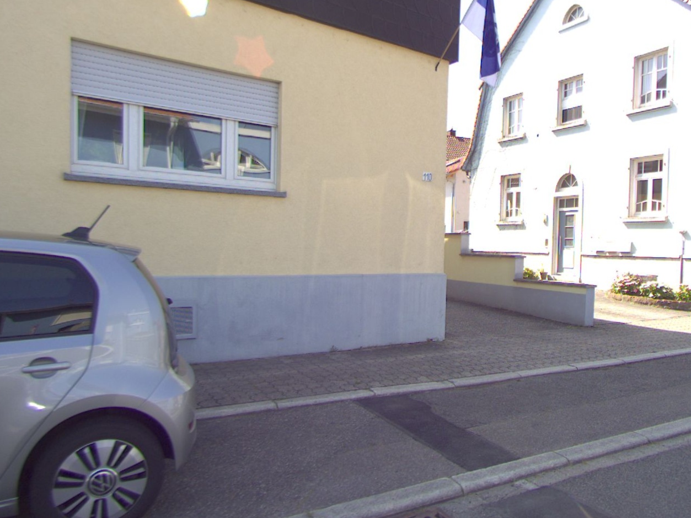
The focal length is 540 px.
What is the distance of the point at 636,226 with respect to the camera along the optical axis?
14.7 m

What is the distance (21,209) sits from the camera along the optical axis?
569 centimetres

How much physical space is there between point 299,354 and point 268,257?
1.24 metres

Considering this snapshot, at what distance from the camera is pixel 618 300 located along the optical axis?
44.2ft

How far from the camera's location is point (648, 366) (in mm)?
6770

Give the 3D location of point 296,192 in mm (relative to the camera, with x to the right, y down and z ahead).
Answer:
(-604, -822, 7080)

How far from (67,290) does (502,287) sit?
1041cm

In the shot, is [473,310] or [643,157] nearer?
[473,310]

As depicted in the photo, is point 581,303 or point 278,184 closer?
point 278,184

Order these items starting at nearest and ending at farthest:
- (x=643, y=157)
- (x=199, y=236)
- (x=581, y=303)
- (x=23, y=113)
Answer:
1. (x=23, y=113)
2. (x=199, y=236)
3. (x=581, y=303)
4. (x=643, y=157)

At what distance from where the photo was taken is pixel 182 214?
21.1 feet

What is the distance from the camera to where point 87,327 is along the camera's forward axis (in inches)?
114

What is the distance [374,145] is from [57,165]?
374 centimetres

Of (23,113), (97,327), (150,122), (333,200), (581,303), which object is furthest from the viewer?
(150,122)

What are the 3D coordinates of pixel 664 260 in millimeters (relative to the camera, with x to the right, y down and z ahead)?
(8710, 48, 13907)

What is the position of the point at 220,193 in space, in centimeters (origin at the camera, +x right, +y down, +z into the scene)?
(-145, -74, 662)

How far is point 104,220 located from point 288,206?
207 centimetres

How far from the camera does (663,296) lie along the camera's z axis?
12.9 m

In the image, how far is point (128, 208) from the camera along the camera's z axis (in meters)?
6.17

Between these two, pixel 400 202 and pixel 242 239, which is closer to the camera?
pixel 242 239

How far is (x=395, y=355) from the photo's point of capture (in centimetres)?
743

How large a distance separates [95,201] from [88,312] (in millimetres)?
3465

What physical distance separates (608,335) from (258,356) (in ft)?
19.1
